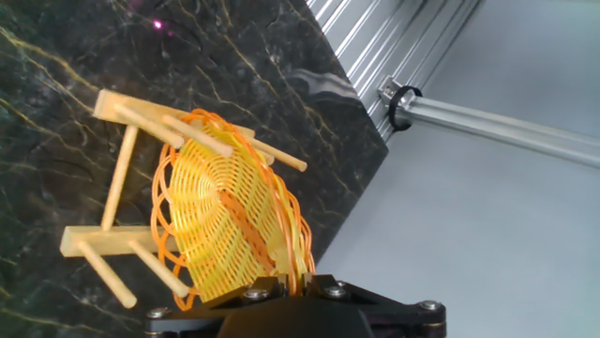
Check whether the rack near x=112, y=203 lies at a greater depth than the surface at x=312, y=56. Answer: Nope.
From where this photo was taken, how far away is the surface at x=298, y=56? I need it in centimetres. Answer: 47.5
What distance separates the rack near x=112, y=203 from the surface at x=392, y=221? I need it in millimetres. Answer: 558
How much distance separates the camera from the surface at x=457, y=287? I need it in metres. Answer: 0.689
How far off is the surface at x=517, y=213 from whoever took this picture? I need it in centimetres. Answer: 70.9
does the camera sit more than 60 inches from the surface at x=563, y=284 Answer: Nope.
